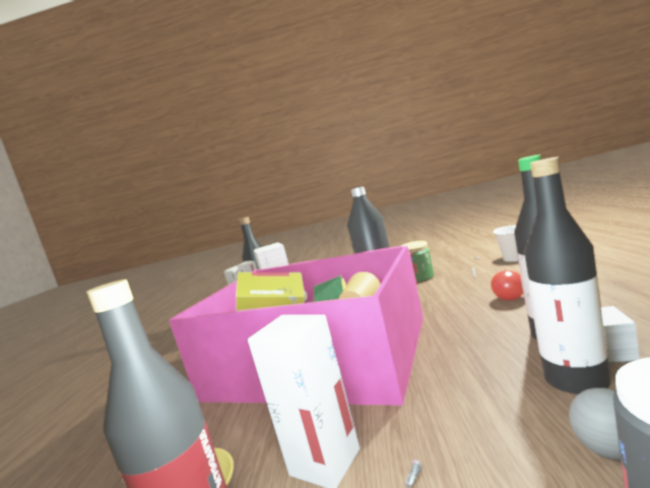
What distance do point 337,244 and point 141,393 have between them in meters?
1.724

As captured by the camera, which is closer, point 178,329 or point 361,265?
point 178,329

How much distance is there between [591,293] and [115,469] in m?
0.714

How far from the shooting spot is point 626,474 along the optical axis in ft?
0.937

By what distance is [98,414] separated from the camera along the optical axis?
0.729m

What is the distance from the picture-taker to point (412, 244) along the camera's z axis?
105.1 cm

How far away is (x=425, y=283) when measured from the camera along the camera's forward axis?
1.013 metres

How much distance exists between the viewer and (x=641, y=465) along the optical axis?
0.263 meters

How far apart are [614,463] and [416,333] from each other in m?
0.362

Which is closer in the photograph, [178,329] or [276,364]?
[276,364]

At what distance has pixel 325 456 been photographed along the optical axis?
39.9cm

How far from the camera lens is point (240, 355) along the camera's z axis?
611 millimetres

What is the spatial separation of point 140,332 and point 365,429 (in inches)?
13.25

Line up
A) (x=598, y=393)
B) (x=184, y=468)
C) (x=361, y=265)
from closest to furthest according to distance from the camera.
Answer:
(x=184, y=468) → (x=598, y=393) → (x=361, y=265)

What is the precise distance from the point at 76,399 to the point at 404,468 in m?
0.799

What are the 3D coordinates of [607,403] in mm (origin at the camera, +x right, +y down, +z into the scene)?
(279, 157, 349)

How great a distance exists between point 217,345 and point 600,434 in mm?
536

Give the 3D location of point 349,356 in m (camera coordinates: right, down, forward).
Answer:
(0.038, 0.169, 0.534)

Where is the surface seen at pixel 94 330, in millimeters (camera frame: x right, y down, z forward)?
(-930, 351, 1431)

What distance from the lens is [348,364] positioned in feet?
1.765

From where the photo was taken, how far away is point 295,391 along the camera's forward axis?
39.6cm

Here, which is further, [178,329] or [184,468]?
[178,329]

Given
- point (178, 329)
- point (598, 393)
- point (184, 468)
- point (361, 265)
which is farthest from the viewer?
point (361, 265)
